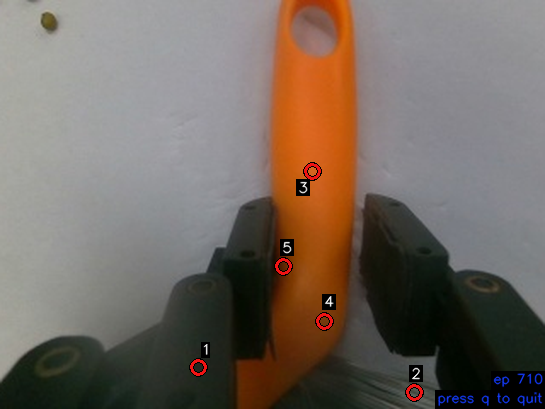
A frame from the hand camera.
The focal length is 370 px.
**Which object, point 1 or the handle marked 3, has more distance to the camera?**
the handle marked 3

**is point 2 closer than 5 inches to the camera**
yes

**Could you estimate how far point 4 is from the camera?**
about 3.4 inches

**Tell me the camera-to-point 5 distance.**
about 3.4 inches

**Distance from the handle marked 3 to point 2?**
about 2.3 inches

